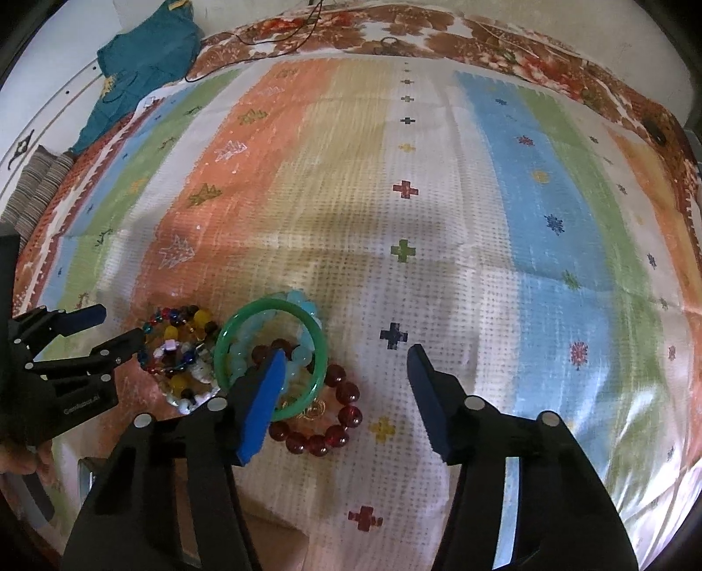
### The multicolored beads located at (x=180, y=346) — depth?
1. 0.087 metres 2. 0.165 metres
2

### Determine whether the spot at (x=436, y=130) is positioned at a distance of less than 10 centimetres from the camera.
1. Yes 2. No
2

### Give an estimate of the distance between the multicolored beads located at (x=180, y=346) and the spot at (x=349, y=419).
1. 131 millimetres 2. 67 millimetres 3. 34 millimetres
1

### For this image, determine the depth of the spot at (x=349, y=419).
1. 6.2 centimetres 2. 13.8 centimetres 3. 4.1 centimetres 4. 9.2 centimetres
2

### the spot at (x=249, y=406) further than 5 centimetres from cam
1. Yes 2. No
1

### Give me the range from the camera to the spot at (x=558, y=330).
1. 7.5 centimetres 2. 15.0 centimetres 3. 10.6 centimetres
2

